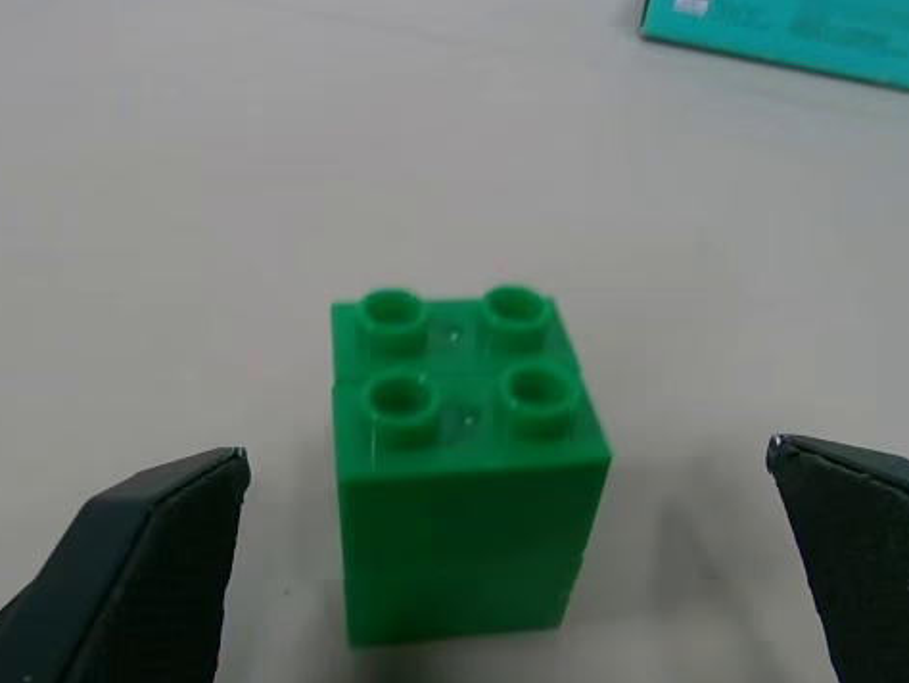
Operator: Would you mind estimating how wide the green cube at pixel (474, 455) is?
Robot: 3.1 cm
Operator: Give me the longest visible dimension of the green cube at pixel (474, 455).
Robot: 4.7 cm
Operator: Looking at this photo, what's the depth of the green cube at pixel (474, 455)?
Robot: 8.7 cm
